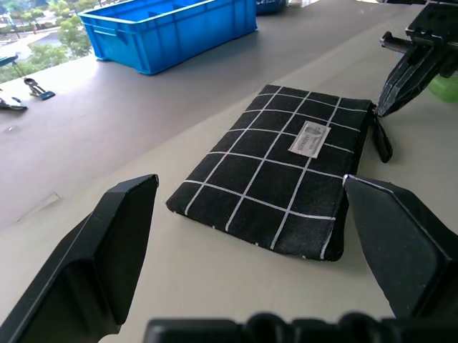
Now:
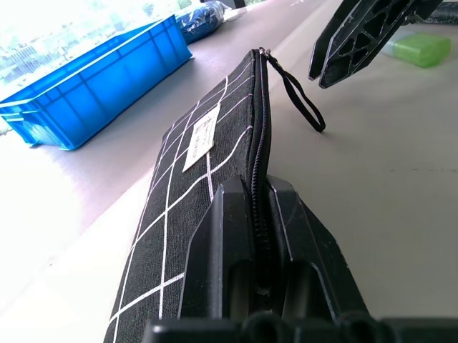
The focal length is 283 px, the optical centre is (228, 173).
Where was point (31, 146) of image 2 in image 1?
[101, 59]
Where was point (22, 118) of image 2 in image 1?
[114, 35]
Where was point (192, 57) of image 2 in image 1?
[257, 30]
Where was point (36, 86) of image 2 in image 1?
[117, 8]
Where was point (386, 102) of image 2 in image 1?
[412, 113]
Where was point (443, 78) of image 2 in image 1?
[452, 110]
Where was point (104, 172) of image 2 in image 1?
[187, 100]
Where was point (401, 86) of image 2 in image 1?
[424, 107]
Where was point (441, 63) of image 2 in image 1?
[455, 101]
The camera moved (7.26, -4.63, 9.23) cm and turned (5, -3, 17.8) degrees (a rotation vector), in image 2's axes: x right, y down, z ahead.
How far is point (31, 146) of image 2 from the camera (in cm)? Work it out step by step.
Same point in image 1: (101, 59)
Lens distortion: small
Without the rotation = (101, 59) rotated by (-5, 3, -17.8) degrees = (98, 128)
Parallax in x = 98 − 31 = 67 px
Pixels from centre = 98 − 228 = -130 px
Depth = (focal length × move right − pixels from centre × move ahead) ÷ parallax = (283 × 7.26 − (-130) × 9.23) ÷ 67 = (2054.58 − (-1199.9)) ÷ 67 = 3254.48 ÷ 67 = 48.6 cm
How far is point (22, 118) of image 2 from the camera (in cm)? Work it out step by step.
Same point in image 1: (114, 35)
Lens distortion: small
Without the rotation = (114, 35) rotated by (-5, 3, -17.8) degrees = (103, 103)
Parallax in x = 103 − 22 = 81 px
Pixels from centre = 103 − 228 = -125 px
Depth = (focal length × move right − pixels from centre × move ahead) ÷ parallax = (283 × 7.26 − (-125) × 9.23) ÷ 81 = (2054.58 − (-1153.75)) ÷ 81 = 3208.33 ÷ 81 = 39.6 cm
